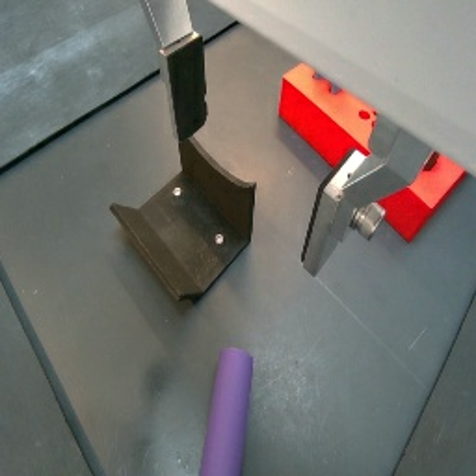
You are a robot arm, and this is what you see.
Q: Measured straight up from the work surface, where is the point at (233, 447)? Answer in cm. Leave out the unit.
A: 2.9
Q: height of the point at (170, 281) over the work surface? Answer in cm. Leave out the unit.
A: 3.7
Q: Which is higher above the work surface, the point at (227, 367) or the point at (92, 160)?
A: point at (227, 367)
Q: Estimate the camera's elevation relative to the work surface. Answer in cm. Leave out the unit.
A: 28.5
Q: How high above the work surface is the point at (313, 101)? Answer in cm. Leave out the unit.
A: 4.9
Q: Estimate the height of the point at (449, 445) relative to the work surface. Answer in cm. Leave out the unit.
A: 2.7
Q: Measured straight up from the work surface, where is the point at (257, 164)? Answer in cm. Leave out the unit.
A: 0.0
